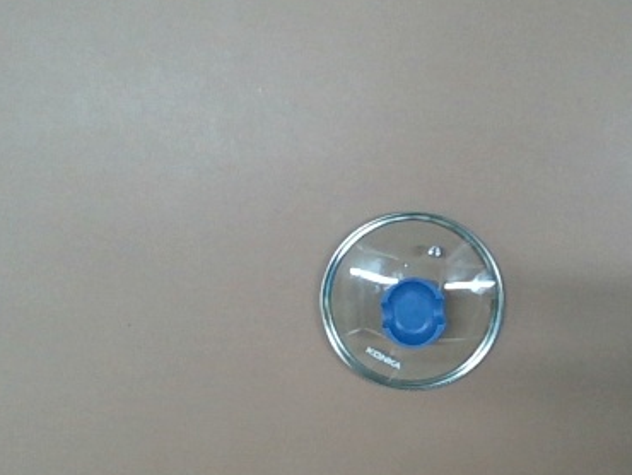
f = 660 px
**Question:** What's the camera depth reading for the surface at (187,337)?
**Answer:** 65.3 centimetres

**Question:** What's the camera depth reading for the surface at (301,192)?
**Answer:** 63.0 centimetres

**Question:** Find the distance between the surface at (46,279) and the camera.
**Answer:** 66.3 centimetres

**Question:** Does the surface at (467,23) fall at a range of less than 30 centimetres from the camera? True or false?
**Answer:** false

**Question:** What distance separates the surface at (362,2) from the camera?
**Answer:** 61.1 centimetres

